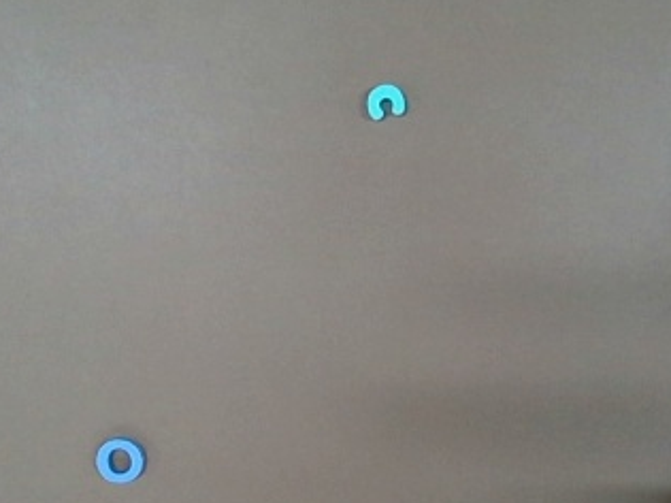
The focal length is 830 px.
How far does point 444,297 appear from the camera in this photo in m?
0.579

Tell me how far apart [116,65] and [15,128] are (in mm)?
81

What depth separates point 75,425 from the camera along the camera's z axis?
579mm

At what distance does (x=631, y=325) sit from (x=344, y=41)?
28.1cm

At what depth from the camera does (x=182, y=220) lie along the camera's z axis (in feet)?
1.874

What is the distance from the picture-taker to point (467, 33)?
1.861 feet

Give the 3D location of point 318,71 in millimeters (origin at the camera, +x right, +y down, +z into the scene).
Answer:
(-12, -121, 567)

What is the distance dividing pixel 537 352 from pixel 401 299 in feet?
0.342

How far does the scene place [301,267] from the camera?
1.887 ft

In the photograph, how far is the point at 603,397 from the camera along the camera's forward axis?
0.587 m

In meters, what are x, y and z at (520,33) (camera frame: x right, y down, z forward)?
(0.125, -0.147, 0.568)

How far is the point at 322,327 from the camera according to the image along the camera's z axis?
0.578 m

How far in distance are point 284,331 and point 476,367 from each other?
13.8 centimetres

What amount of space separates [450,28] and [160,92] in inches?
7.88

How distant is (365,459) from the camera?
1.920 ft

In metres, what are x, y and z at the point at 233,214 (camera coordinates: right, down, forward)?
(-0.071, -0.025, 0.572)

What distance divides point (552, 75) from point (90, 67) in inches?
12.33

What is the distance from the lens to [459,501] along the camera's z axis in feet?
1.932
